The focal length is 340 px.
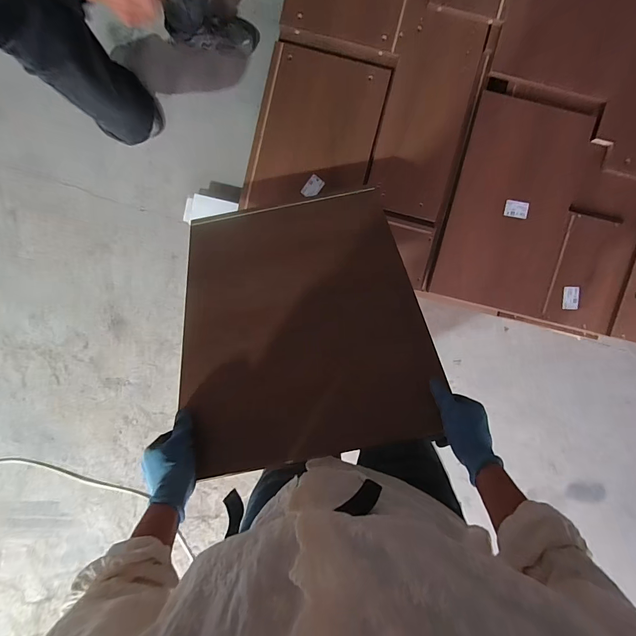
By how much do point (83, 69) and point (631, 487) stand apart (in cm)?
225.0

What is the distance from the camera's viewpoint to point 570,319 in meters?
0.944

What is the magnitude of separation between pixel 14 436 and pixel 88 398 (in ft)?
1.104

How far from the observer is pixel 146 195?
128.7 cm

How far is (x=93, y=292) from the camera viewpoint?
133.3 cm

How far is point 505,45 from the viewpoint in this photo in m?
0.860

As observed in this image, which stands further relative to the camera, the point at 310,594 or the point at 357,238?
the point at 357,238

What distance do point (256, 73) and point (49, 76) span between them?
65.1 cm

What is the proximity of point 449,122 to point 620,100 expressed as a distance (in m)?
0.455

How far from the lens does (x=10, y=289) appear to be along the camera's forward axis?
1.342 m

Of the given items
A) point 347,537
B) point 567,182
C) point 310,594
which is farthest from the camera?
point 567,182

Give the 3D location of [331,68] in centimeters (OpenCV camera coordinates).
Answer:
(4.1, -68.3, 91.1)

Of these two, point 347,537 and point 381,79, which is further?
point 381,79

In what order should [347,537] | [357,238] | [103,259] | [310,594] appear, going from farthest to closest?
[103,259]
[357,238]
[347,537]
[310,594]

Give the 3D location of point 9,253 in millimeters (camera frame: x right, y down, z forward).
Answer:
(-1155, -246, 1330)

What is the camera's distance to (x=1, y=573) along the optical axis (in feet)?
5.066

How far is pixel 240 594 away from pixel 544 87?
1220 mm

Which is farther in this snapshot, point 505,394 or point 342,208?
point 505,394

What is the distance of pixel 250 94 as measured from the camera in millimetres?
1203

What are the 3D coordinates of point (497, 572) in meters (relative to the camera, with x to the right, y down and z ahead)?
(0.129, 0.181, 0.247)

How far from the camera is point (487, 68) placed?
883 mm

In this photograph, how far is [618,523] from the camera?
1.343 metres

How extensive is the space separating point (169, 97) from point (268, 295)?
96.7 centimetres
